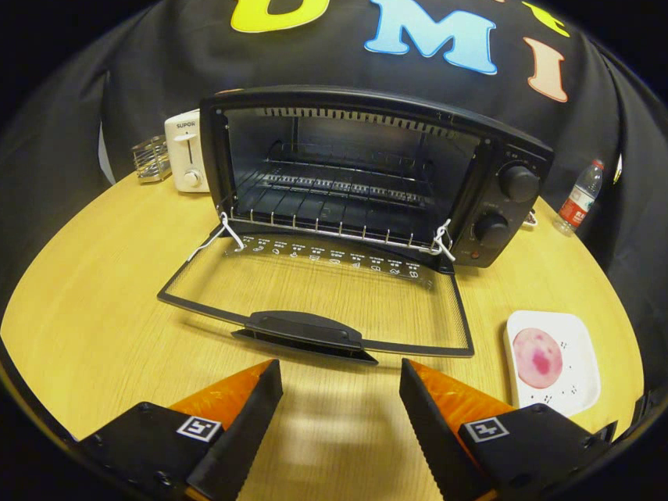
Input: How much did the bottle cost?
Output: The photo doesn't show what the bottle cost, so I can't tell.
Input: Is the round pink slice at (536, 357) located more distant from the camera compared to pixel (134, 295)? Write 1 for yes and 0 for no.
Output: 0
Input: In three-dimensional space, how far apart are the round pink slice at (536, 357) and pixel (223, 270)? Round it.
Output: 0.36 metres.
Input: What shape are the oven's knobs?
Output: The oven's knobs are round.
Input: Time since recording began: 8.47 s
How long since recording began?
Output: It has been 8.47 s since recording began.
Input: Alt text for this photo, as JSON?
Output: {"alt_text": "A black toaster oven with its door open on a wooden table, with a white toaster, a bottle and a white tray nearby, seen above two gripper fingers."}
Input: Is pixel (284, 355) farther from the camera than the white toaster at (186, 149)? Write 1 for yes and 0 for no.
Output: 0
